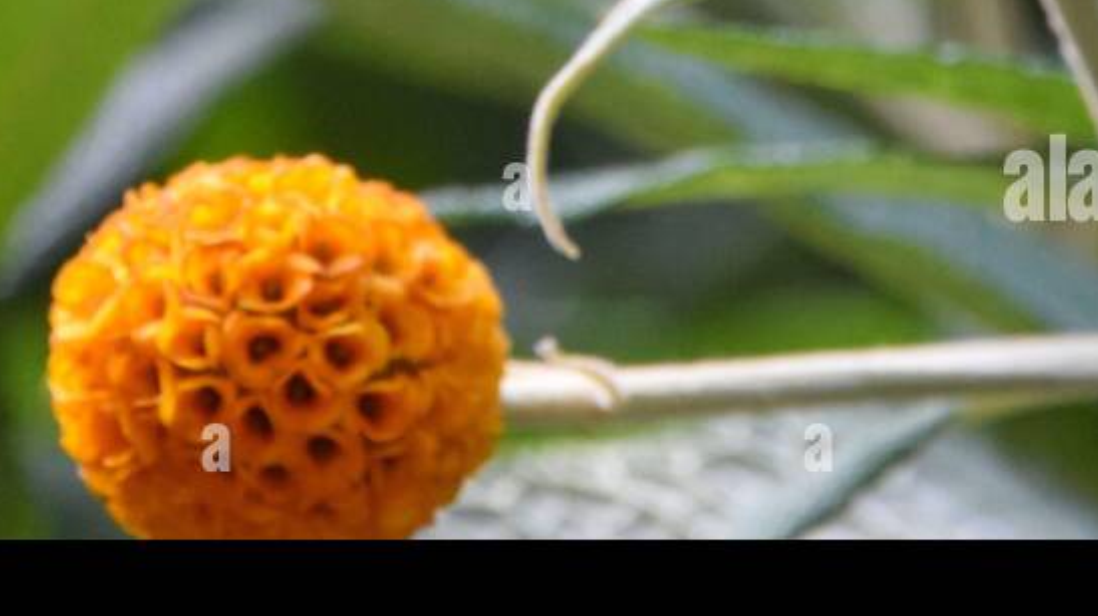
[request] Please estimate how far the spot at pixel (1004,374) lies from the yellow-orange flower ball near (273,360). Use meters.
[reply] Looks like 0.030 meters.
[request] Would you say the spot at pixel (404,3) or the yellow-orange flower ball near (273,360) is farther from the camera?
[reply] The spot at pixel (404,3) is further.
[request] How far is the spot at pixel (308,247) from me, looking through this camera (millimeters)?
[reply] 170 millimeters or so.
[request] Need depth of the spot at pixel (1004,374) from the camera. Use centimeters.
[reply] Its depth is about 17.6 centimeters.
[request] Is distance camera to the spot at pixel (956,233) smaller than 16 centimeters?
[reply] No
